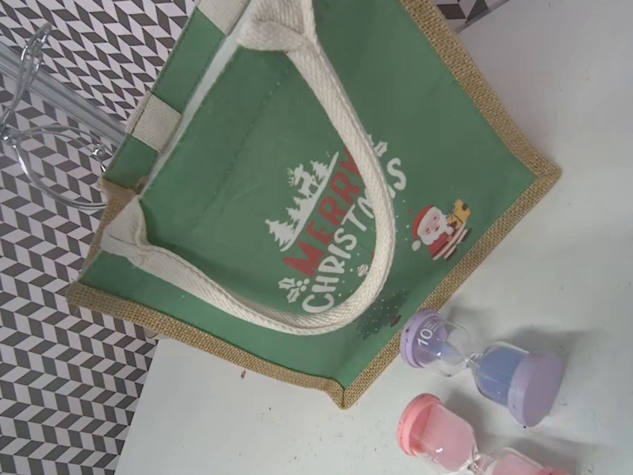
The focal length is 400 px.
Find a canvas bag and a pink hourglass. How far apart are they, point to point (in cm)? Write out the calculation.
Canvas bag: pixel (274, 166), depth ≈ 21.6 cm
Pink hourglass: pixel (479, 461), depth ≈ 25.9 cm
Difference in the image plane ≈ 21.0 cm
Depth difference = 25.9 - 21.6 = 4.3 cm
Straight-line distance = √(difference in the image plane² + depth difference²) = √(21.0² + 4.3²) = 21.4 cm
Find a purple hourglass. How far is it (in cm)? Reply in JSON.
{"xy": [467, 359], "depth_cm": 29.0}
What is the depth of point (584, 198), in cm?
28.5
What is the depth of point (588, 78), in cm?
31.9
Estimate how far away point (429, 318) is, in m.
0.297
